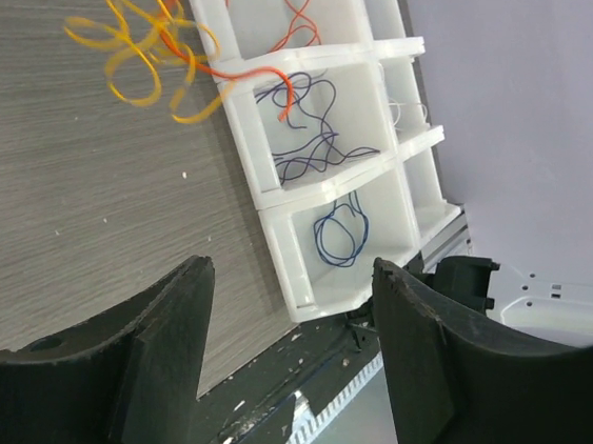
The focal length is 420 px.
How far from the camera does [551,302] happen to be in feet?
1.38

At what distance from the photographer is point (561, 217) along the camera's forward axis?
69.2 centimetres

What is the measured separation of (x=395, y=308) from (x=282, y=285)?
292 mm

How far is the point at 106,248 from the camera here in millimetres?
316

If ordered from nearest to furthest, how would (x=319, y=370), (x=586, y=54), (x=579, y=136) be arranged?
(x=319, y=370), (x=586, y=54), (x=579, y=136)

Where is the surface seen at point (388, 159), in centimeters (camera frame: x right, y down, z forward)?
(10.4, -7.1, 46.6)

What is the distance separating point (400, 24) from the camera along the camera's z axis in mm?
580

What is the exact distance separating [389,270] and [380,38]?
1.822 ft

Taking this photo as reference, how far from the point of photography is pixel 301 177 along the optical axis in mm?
445

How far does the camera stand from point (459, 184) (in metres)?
0.79

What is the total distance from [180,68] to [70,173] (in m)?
0.14

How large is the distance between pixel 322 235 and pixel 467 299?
180 millimetres

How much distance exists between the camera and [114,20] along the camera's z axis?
0.33m

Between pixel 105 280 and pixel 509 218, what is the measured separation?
691 millimetres

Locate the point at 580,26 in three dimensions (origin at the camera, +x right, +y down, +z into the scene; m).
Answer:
(0.419, -0.288, 0.594)

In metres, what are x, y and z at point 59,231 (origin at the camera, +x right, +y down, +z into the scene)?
(-0.168, 0.007, 0.293)

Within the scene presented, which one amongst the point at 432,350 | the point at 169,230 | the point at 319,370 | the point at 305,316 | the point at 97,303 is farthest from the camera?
the point at 319,370

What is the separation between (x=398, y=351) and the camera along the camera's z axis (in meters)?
0.12

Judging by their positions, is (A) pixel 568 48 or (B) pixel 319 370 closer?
(B) pixel 319 370

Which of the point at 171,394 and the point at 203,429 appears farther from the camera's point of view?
the point at 203,429

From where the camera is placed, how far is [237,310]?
0.40m

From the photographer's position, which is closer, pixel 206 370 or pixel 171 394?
pixel 171 394

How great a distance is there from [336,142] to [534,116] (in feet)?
1.26
